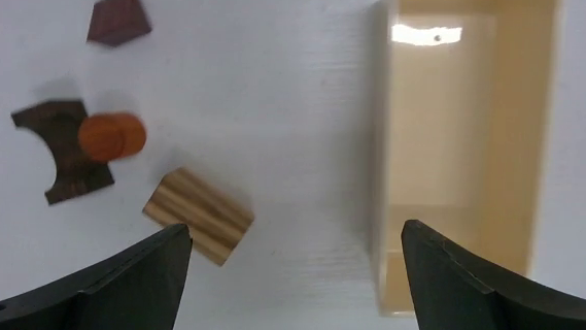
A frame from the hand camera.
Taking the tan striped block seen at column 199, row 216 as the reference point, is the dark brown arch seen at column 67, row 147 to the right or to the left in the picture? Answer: left
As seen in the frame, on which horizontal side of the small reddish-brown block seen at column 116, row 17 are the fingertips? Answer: right
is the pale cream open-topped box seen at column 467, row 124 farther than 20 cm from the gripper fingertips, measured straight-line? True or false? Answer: false
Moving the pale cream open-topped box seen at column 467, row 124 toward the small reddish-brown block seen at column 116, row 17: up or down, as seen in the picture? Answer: up
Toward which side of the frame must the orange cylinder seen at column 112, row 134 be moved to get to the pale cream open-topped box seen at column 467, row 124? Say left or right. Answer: right
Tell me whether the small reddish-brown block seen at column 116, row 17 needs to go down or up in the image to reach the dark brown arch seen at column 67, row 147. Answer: down
